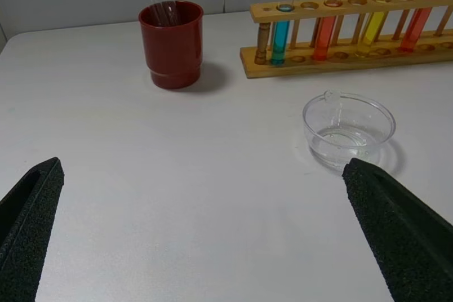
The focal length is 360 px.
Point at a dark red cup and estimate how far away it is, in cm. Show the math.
Location: (171, 43)
Edges: (144, 50), (201, 40)
Size in pixels = sqrt((201 - 144)^2 + (50 - 40)^2) = 58 px
Actual size ≈ 7.4 cm
Distance from the camera = focal length * actual size / size in pixels = 360 * 7.4 / 58 = 45.9 cm
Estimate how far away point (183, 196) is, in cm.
36.7
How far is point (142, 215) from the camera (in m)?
0.356
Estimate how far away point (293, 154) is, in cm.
39.6
